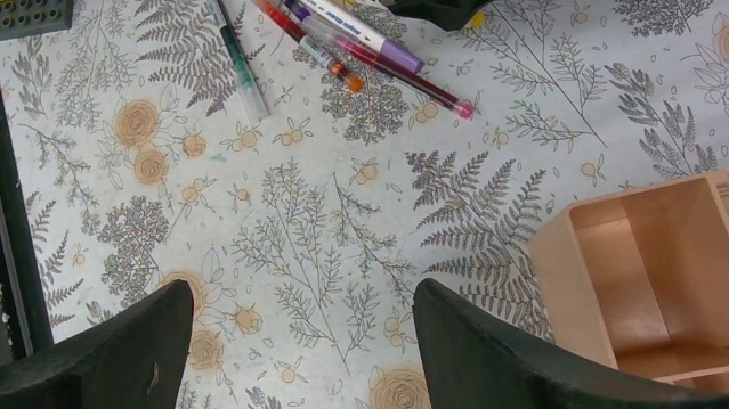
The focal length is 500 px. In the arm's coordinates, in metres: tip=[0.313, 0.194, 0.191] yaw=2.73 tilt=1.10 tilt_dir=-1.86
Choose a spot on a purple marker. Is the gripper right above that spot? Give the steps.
Purple marker: pixel (334, 14)
Spot straight below the gripper: (367, 316)
Gap right in the image ≈ -0.016 m
Gap up in the image ≈ 0.220 m
Image right, in the arm's axes = (cos(yaw), sin(yaw)) = (cos(2.73), sin(2.73)) = (-0.916, 0.400)
Image up, in the arm's axes = (-sin(yaw), cos(yaw)) = (-0.400, -0.916)
Move = gap right × image right + gap up × image up = -0.016 × (-0.916, 0.400) + 0.220 × (-0.400, -0.916) = (-0.073, -0.208) m
Target = tip + move = (0.313, 0.194) + (-0.073, -0.208) = (0.240, -0.014) m
Distance to move = √((-0.073)² + (-0.208)²) = 0.220 m
Lined up (within 0.02 m)? 0.220 ≥ 0.02, so no
